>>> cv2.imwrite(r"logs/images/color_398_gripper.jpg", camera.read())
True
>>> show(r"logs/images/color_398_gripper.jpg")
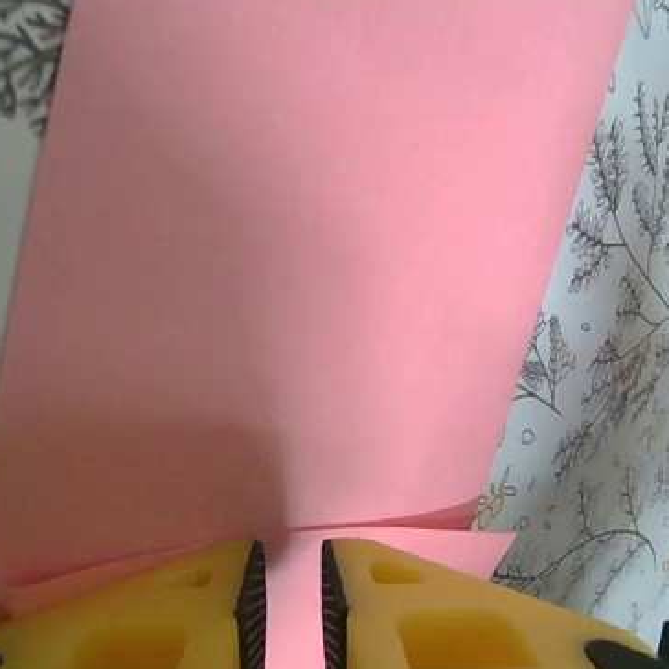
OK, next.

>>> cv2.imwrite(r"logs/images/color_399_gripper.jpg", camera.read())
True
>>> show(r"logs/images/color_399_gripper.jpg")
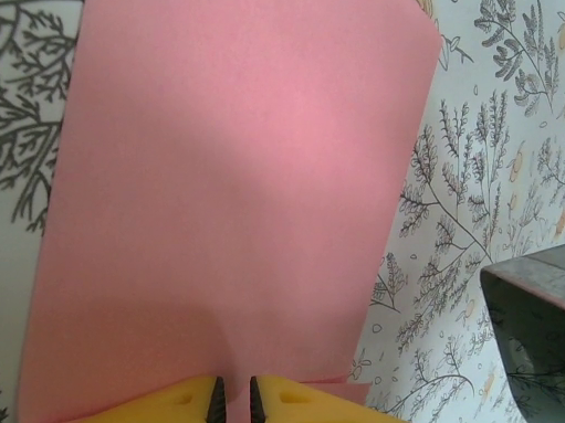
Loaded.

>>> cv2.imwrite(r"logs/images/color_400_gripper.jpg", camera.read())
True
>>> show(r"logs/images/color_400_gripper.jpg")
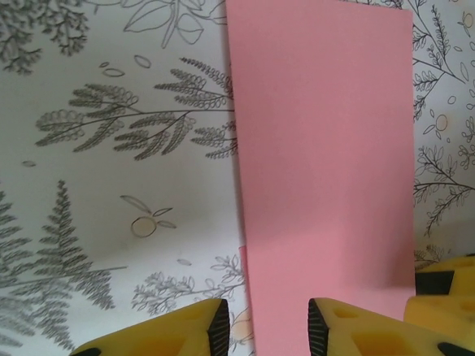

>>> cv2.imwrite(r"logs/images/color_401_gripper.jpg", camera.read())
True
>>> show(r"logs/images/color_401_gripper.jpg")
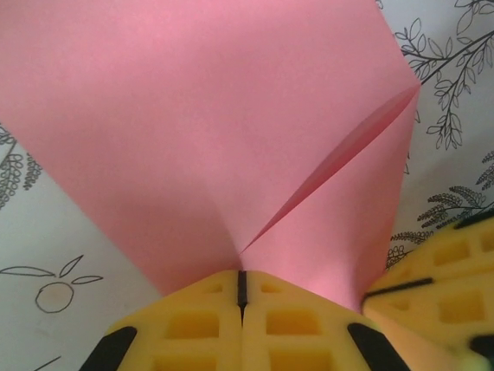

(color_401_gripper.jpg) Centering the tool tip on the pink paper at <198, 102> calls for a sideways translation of 11 mm to the left.
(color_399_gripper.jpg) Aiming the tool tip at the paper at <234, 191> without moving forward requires 1 mm to the left and 43 mm up.
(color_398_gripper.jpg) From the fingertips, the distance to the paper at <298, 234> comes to 44 mm.
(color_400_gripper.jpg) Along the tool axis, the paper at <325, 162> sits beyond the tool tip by 67 mm.
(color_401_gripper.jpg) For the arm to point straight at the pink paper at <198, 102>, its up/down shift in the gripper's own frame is 48 mm up.
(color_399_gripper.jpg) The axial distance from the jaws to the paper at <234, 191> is 9 mm.
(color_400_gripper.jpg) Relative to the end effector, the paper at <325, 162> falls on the right.
